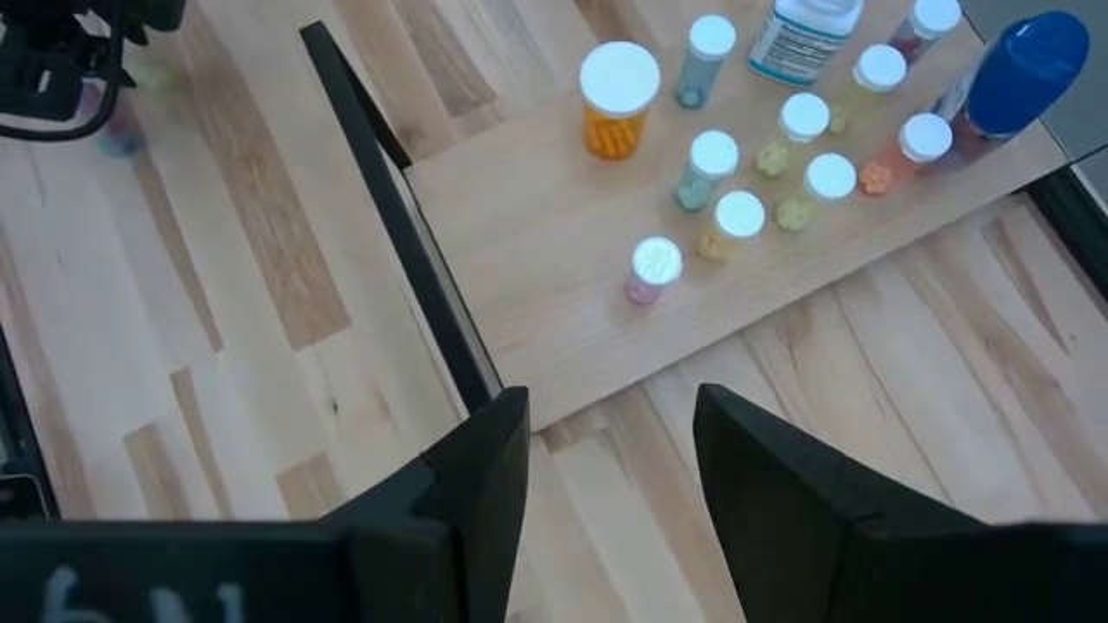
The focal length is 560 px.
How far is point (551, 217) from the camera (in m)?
0.371
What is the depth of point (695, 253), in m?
0.363
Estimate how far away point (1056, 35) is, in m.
0.286
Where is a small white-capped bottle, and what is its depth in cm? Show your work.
Location: (714, 153)
Edge pixels: (686, 164), (725, 178)
Size in the image = √((725 - 686)² + (178 - 164)²) = 41 px
True size ≈ 2.3 cm
Depth = focal length · true size / size in the image = 560 · 2.3 / 41 = 31.4 cm
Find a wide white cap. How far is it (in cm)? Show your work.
Location: (620, 75)
Edge pixels: (580, 79), (660, 79)
Size in the image = 660 - 580 = 80 px
True size ≈ 4.5 cm
Depth = focal length · true size / size in the image = 560 · 4.5 / 80 = 31.5 cm
